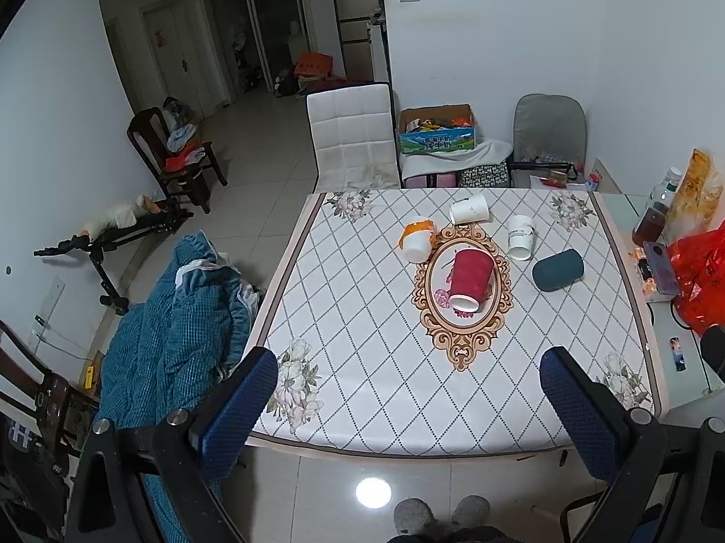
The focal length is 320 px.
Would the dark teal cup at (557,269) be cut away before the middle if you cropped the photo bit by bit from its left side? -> no
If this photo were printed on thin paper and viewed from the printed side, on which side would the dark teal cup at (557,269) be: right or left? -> right
